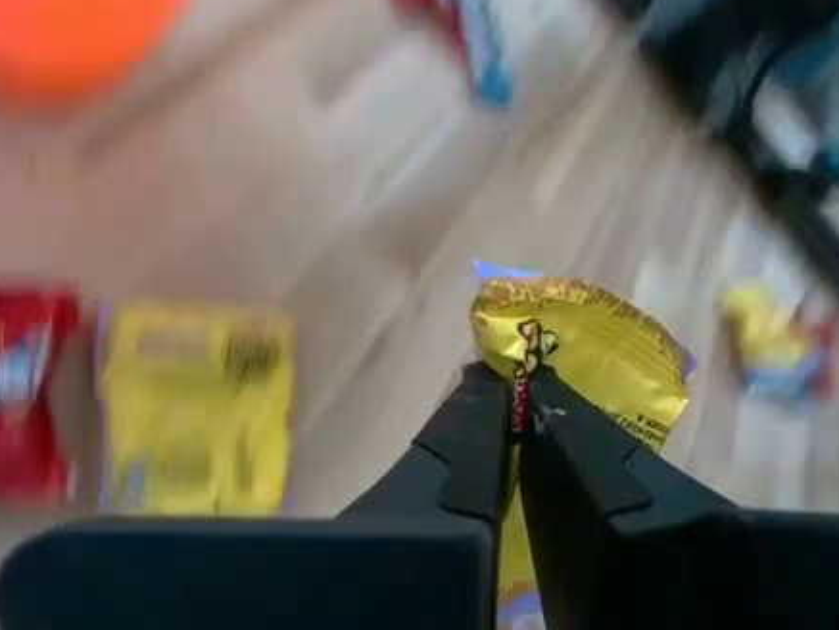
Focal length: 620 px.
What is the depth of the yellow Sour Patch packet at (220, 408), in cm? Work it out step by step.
True size ≈ 6.6 cm
Edge pixels: (104, 408), (288, 408)
Size in the image = 288 - 104 = 184 px
Distance = focal length * true size / size in the image = 620 * 6.6 / 184 = 22.2 cm
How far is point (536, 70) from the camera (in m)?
0.45
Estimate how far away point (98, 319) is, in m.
0.22
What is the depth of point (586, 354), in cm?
11.5
